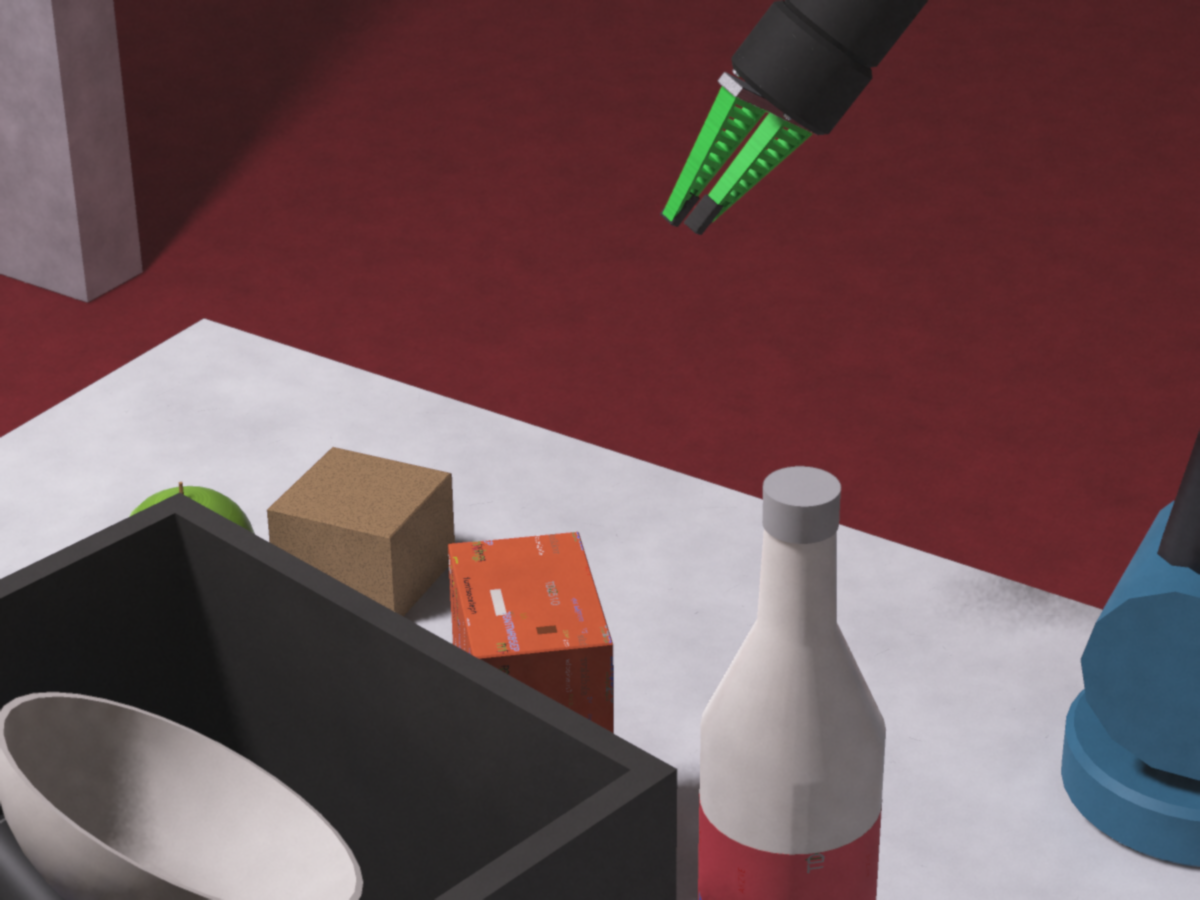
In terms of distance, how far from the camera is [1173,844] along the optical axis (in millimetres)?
1261

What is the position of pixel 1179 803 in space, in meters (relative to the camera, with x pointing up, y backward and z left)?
(-0.172, -1.255, -0.282)

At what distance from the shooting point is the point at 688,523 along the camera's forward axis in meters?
1.549

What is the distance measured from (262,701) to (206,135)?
2.720 meters

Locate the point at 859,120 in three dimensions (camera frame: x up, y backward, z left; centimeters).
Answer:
(48.6, -380.5, -38.3)

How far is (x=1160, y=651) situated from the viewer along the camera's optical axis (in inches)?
48.30

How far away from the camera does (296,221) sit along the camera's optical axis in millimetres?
3518

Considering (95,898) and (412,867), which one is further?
(412,867)

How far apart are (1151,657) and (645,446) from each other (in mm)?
1767

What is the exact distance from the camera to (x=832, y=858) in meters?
1.049

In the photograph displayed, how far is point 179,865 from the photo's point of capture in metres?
1.045

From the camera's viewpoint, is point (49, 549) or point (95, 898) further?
point (49, 549)

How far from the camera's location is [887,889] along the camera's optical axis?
1.255m

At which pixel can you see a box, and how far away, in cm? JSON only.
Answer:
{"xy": [369, 524], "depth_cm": 143.7}

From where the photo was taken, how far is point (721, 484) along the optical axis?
2.907 meters

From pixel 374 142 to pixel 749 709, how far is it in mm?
2801

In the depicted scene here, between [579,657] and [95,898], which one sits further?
[579,657]

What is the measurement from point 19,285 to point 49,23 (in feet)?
1.293
